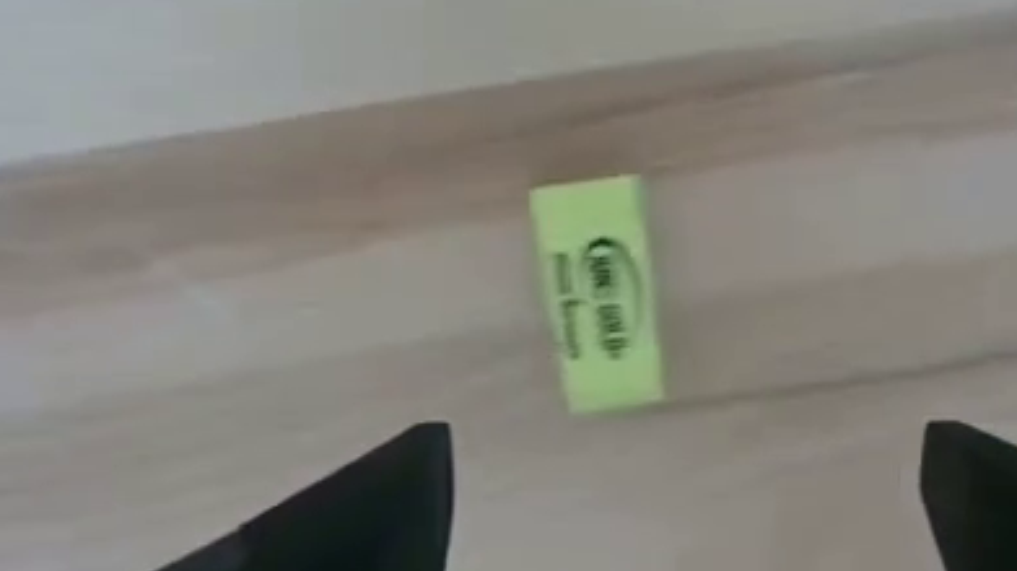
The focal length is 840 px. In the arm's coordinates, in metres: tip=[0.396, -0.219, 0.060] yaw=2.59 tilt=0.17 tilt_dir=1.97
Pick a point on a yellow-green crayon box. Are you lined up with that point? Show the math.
Yellow-green crayon box: pixel (590, 214)
Where the gripper would land: (631, 294)
Error right in the image ≈ -0.007 m
Error up in the image ≈ 0.016 m
Image right, in the arm's axes = (cos(yaw), sin(yaw)) = (cos(2.59), sin(2.59)) = (-0.852, 0.524)
Image up, in the arm's axes = (-sin(yaw), cos(yaw)) = (-0.524, -0.852)
Move = error right · image right + error up · image up = -0.007 · (-0.852, 0.524) + 0.016 · (-0.524, -0.852) = (-0.002, -0.017) m
Goal = tip + move = (0.396, -0.219) + (-0.002, -0.017) = (0.394, -0.236) m
Length of the move = √((-0.002)² + (-0.017)²) = 0.017 m
Lined up (within 0.02 m)? 0.017 < 0.02, so yes
